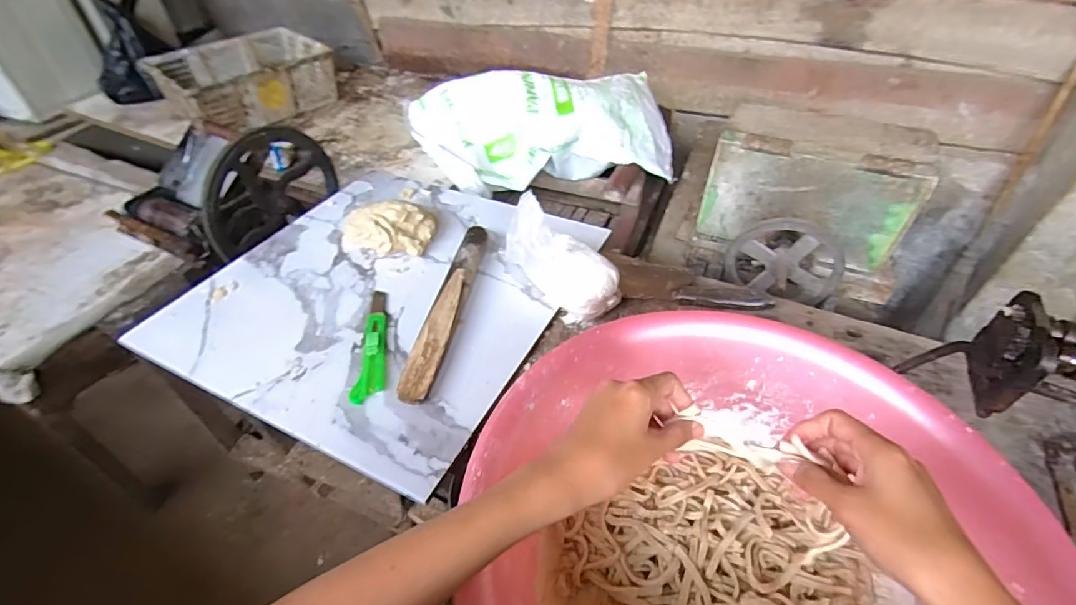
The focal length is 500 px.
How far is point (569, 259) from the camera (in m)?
0.625
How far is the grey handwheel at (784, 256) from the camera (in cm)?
91.4
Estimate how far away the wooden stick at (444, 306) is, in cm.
65.0
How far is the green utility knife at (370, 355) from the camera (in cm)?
63.0
